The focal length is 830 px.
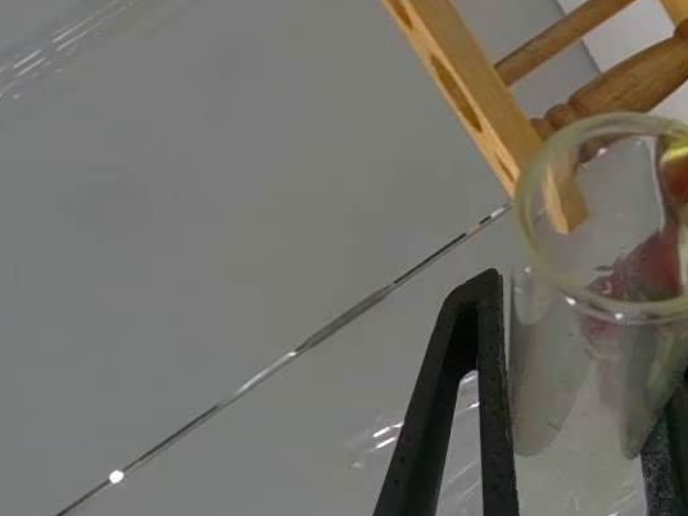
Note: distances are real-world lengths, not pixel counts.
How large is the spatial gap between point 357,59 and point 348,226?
3.17 inches

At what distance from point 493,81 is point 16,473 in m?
0.355

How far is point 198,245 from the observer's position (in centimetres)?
42.9

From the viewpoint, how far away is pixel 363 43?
414 mm

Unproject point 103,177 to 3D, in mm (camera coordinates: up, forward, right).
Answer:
(37, 429, -112)

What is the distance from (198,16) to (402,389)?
20.5 cm

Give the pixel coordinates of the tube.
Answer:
(629, 259)

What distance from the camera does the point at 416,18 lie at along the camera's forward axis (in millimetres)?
197

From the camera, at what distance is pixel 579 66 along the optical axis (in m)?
0.407

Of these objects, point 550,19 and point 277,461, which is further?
point 277,461

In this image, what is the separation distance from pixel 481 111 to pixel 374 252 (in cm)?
23.1

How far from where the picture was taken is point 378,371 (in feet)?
1.403

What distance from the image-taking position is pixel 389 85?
1.361 ft

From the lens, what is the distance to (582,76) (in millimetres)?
407

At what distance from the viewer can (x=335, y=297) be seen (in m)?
0.426

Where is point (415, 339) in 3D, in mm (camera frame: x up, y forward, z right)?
(-42, 425, 38)
